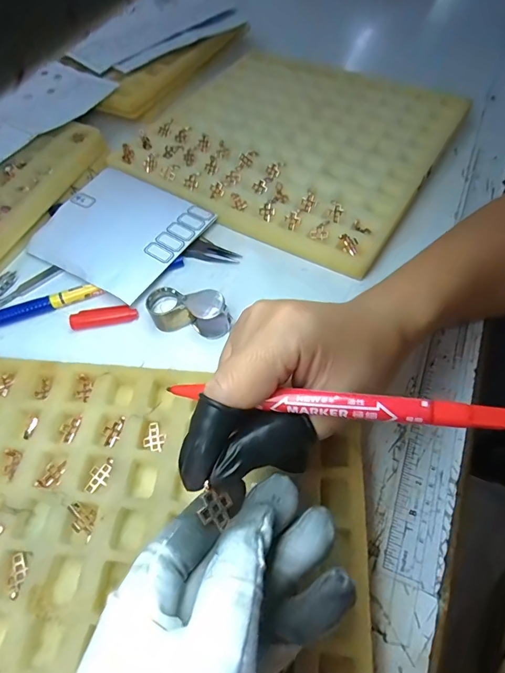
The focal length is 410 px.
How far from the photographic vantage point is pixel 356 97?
42.1 centimetres

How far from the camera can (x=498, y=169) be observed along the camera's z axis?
1.233 ft

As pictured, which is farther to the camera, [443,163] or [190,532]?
[443,163]

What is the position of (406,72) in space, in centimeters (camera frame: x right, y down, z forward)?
(30.4, -52.3, 81.3)

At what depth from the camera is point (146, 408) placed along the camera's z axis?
0.24 meters

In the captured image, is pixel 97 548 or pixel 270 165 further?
pixel 270 165

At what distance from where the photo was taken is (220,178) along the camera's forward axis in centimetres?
36.3

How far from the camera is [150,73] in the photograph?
42.9cm

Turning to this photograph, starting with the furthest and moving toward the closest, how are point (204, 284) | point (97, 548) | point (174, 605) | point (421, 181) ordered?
1. point (421, 181)
2. point (204, 284)
3. point (97, 548)
4. point (174, 605)

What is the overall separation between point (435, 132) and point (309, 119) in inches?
4.78

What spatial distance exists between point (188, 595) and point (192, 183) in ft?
1.02

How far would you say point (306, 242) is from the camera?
31.7 centimetres

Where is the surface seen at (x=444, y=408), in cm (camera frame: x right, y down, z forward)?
(6.9, 2.6, 14.7)

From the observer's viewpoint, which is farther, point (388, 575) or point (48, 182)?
point (48, 182)

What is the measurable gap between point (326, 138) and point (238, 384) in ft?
1.05

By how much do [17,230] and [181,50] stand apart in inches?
10.65

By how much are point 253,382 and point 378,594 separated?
13.2cm

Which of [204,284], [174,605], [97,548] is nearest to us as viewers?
[174,605]

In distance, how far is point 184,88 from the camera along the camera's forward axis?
1.419 feet

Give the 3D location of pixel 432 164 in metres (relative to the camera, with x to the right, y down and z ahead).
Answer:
(0.161, -0.154, 0.367)

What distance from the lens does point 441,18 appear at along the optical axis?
0.68 metres

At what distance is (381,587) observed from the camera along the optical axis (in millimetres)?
202

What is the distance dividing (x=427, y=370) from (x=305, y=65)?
0.38 meters
